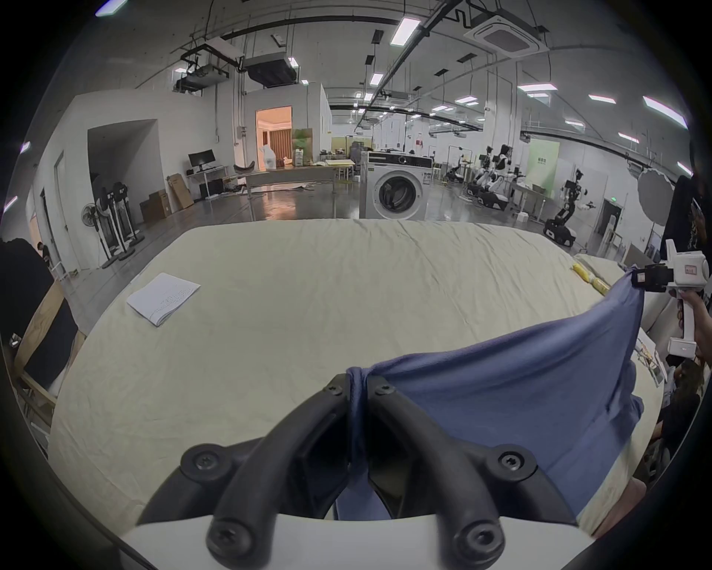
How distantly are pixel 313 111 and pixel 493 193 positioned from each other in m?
5.315

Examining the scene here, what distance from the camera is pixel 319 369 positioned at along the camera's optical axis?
0.294m

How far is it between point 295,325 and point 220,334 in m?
0.144

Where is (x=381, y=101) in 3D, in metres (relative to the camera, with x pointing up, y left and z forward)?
(6.690, -0.885, 5.663)

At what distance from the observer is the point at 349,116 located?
19.588 ft

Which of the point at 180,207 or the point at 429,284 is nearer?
the point at 429,284

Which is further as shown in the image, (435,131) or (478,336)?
(435,131)

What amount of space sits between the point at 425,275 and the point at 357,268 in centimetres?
17.4

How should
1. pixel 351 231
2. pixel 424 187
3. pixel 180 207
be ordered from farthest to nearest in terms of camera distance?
pixel 180 207
pixel 424 187
pixel 351 231

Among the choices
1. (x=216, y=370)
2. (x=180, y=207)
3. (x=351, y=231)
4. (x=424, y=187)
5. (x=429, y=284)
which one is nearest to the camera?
(x=216, y=370)

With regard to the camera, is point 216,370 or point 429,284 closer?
point 216,370

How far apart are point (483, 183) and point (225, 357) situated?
5.940m

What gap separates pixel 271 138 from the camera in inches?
202.42

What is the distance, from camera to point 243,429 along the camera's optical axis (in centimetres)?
20.4

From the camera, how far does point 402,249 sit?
62.2 centimetres

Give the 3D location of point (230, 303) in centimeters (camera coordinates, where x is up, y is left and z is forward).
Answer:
(-3.8, 26.6, 39.3)

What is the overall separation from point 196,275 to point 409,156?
5.893 feet

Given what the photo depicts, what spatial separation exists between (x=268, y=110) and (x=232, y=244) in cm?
693.0

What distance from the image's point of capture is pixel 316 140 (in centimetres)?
517.3

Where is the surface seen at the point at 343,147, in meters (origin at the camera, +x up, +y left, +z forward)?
(4.674, 0.441, 6.112)

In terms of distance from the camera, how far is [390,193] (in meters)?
1.819

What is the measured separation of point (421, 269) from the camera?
1.741ft

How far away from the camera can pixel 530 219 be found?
3.801m
